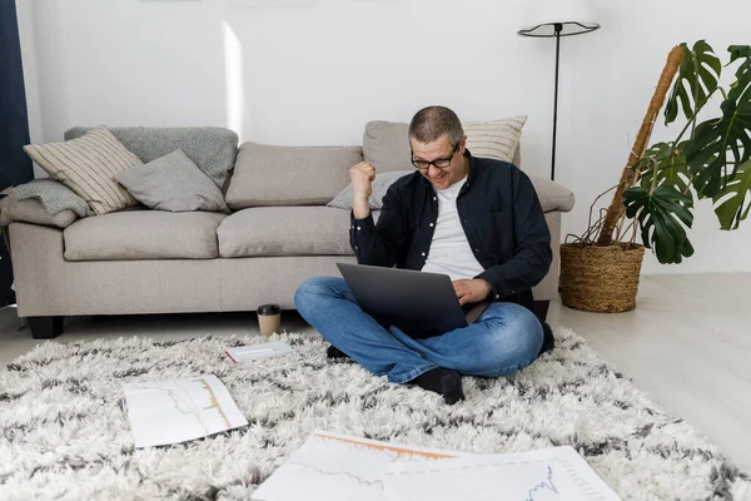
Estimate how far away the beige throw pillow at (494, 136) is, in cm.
275.4
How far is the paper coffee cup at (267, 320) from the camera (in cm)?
223.8
